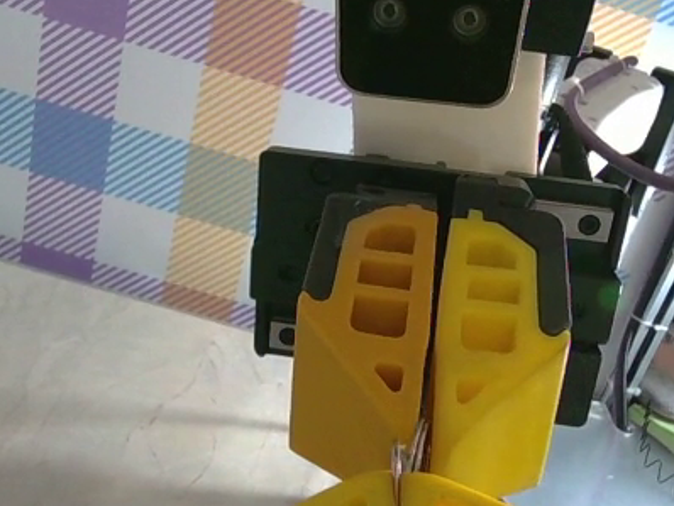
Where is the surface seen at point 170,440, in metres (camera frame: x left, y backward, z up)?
(0.137, -0.558, -0.155)

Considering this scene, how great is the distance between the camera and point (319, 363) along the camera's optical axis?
0.121 m

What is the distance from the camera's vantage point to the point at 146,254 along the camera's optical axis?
2.682 feet

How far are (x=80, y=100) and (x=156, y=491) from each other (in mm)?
455

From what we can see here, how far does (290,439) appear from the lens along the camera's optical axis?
0.131m

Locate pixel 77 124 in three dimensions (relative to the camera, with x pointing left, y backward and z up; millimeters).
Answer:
(290, -771, 144)

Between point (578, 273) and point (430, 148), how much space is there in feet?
0.177

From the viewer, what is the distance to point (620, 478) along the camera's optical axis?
0.654 metres

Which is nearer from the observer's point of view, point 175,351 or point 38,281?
point 175,351

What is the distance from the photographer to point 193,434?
57.1 centimetres

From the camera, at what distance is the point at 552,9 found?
5.72 inches

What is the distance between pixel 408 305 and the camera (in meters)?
0.126

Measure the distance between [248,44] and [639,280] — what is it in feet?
1.669

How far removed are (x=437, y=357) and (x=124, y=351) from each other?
586 millimetres

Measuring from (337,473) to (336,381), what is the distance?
0.69 inches

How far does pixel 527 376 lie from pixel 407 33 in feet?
0.277

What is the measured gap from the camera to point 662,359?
839 millimetres

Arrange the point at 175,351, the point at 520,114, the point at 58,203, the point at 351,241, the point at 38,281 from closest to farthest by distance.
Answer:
1. the point at 351,241
2. the point at 520,114
3. the point at 175,351
4. the point at 38,281
5. the point at 58,203

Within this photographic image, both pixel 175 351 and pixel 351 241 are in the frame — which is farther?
pixel 175 351

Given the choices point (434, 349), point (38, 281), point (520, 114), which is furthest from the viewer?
point (38, 281)

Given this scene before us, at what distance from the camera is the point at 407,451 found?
0.340 feet

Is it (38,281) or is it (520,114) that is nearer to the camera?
(520,114)

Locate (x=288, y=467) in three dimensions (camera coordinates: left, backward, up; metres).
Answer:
(0.040, -0.561, -0.181)
